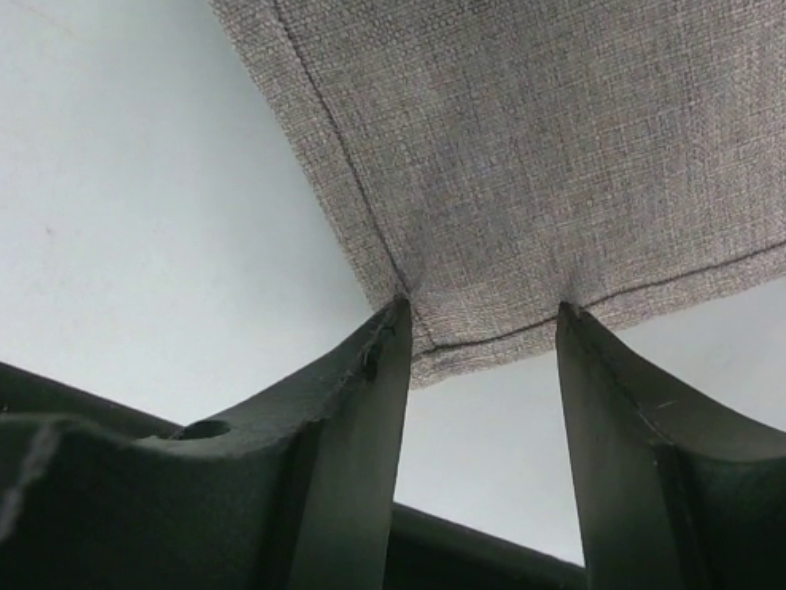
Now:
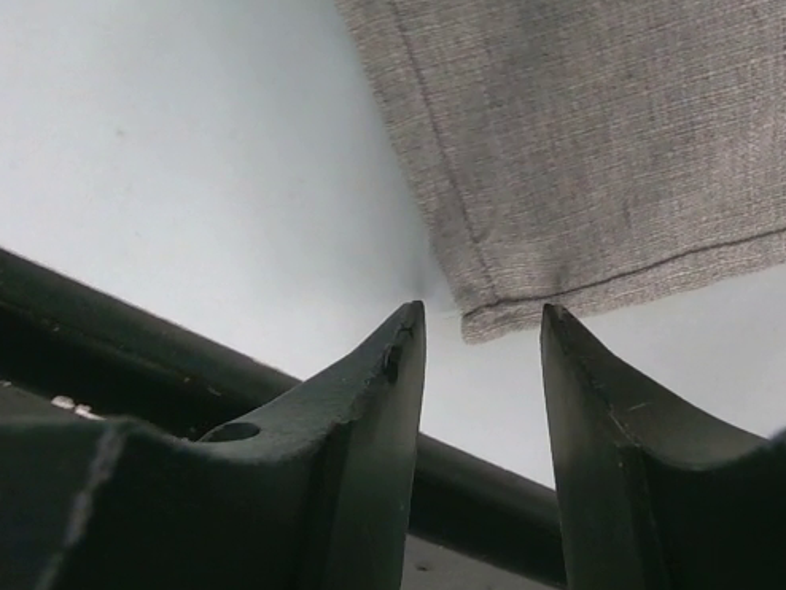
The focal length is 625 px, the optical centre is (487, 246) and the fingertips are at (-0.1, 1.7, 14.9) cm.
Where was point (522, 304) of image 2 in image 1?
[459, 349]
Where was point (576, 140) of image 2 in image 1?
[498, 192]
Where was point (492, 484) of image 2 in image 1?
[456, 537]
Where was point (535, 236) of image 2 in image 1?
[465, 284]
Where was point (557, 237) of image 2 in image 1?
[487, 285]
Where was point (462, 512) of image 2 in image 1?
[423, 565]
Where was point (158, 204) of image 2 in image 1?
[96, 278]
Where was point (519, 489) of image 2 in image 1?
[484, 542]
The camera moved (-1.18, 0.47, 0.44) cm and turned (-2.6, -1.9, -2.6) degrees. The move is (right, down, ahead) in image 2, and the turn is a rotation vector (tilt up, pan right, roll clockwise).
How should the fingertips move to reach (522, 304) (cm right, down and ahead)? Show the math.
Match in image 1: (459, 349)
Lens distortion: small
Without the rotation = (459, 349) rotated by (2.6, 1.9, 2.6) degrees = (476, 319)
Parallax in x = 476 - 522 = -46 px
Pixels from centre = 476 - 487 = -11 px
Depth = (focal length · move right - pixels from centre · move ahead) / parallax = (625 · (-1.18) - (-11) · 0.44) / (-46) = (-737.5 - (-4.84)) / (-46) = -732.66 / (-46) = 15.9 cm
Right of the camera = (x - centre x) · depth / focal length = (522 - 487) · 15.9 / 625 = 0.9 cm
Down from the camera = (y - centre y) · depth / focal length = (304 - 246) · 15.9 / 625 = 1.5 cm
Offset = (right, down, depth) - fingertips = (0.9, 1.5, 15.9) - (-0.1, 1.7, 14.9) = (1.0, -0.2, 1.0) cm
Is that point where the fingertips would close? maybe
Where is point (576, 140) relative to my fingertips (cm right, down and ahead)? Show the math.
Match in image 1: (498, 192)
Lens distortion: small
Without the rotation = (498, 192) rotated by (2.6, 1.9, 2.6) degrees = (522, 164)
Parallax in x = 522 - 576 = -54 px
Pixels from centre = 522 - 487 = 35 px
Depth = (focal length · move right - pixels from centre · move ahead) / parallax = (625 · (-1.18) - 35 · 0.44) / (-54) = (-737.5 - 15.4) / (-54) = -752.9 / (-54) = 13.9 cm
Right of the camera = (x - centre x) · depth / focal length = (576 - 487) · 13.9 / 625 = 2.0 cm
Down from the camera = (y - centre y) · depth / focal length = (140 - 246) · 13.9 / 625 = -2.4 cm
Offset = (right, down, depth) - fingertips = (2.0, -2.4, 13.9) - (-0.1, 1.7, 14.9) = (2.1, -4.1, -1.0) cm
Is that point where the fingertips would close? no
